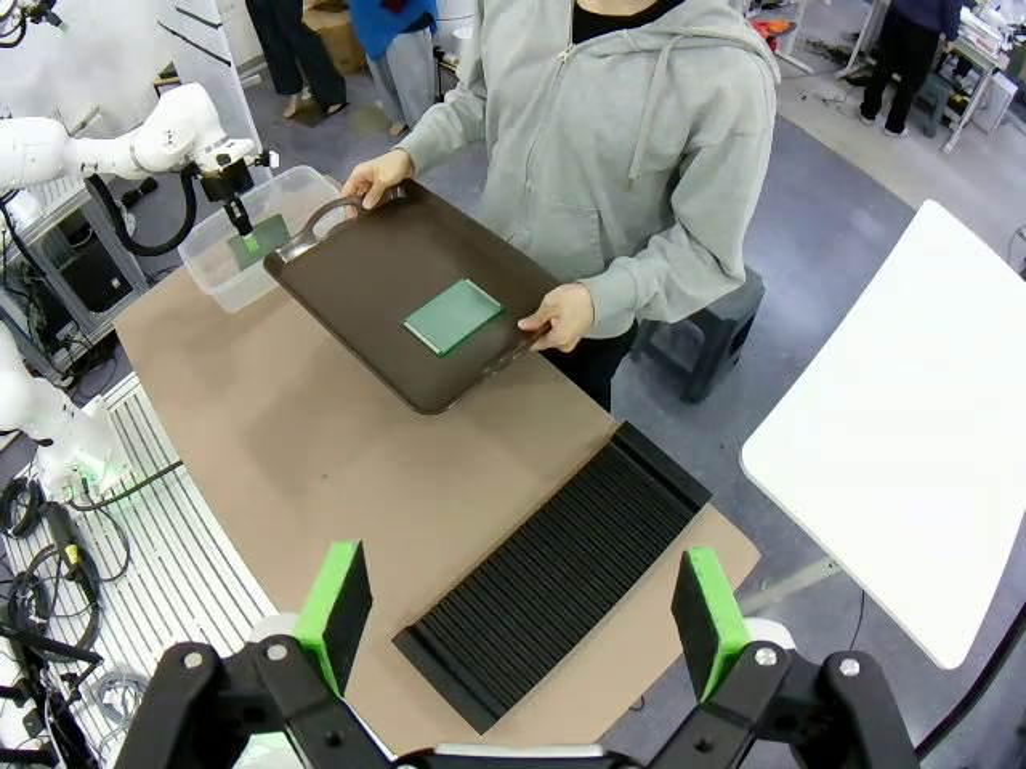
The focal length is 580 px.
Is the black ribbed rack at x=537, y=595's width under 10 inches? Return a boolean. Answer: True
